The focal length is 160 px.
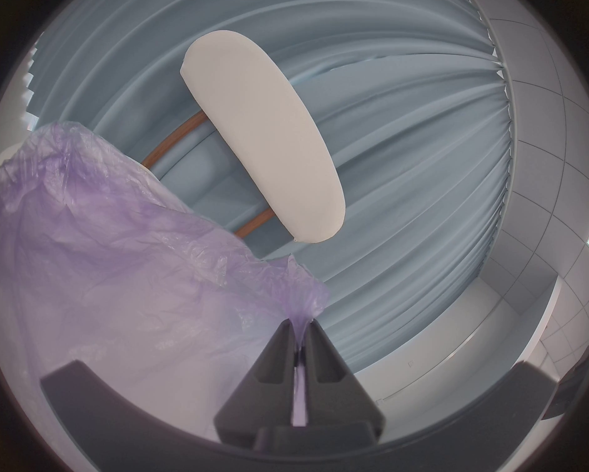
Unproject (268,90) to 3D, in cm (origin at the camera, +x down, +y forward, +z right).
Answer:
(-30.2, 26.2, -5.5)

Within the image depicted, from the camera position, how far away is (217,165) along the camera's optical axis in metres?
0.405

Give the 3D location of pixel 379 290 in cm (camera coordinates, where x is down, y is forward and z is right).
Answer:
(29.0, 77.6, 45.6)

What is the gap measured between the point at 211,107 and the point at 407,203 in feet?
2.250

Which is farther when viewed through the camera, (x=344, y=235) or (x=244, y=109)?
(x=344, y=235)

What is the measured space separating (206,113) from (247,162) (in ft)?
0.483

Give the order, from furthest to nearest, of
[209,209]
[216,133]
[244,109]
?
[209,209] → [216,133] → [244,109]

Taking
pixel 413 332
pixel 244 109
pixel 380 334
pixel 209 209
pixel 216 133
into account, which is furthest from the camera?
pixel 413 332

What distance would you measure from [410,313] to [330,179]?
1.482m

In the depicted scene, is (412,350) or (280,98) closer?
(280,98)

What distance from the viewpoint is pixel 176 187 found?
0.393 m

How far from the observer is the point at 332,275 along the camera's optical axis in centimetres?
58.0

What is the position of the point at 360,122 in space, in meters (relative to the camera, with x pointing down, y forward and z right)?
(-0.339, 0.399, 0.197)

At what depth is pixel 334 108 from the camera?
392 mm

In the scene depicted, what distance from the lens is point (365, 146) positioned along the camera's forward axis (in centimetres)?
41.8

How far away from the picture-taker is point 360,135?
1.314 ft

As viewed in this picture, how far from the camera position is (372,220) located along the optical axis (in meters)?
0.561

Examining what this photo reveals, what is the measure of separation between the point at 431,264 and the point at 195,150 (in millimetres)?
1272

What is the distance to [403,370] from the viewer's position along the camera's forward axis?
5.338 feet

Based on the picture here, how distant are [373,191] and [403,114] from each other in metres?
0.301

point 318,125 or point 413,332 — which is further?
point 413,332

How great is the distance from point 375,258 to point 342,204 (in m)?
0.423

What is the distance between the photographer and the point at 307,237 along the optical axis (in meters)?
0.348
